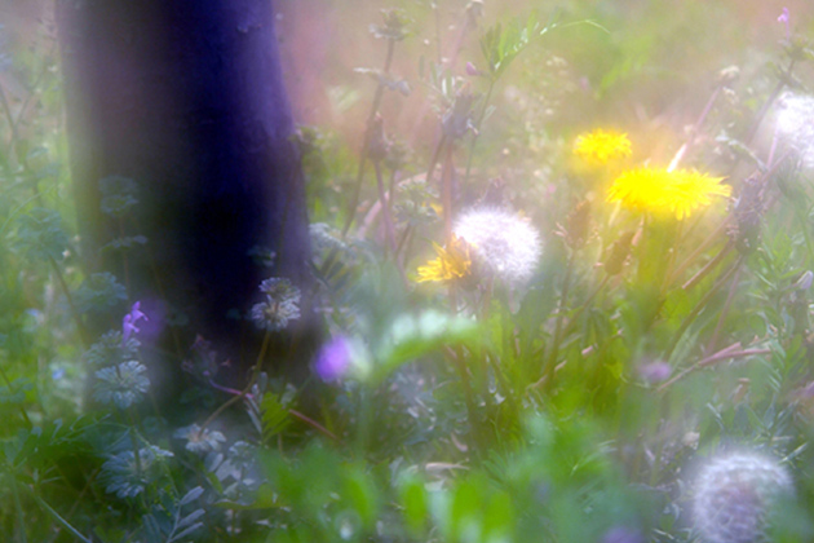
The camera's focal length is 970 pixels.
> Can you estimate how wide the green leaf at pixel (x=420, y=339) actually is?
roughly 0.6 in
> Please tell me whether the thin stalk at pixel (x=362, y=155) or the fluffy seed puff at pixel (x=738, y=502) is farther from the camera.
the thin stalk
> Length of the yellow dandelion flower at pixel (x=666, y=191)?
roughly 1.8 in
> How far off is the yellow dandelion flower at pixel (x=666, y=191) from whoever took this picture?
roughly 14.5 in
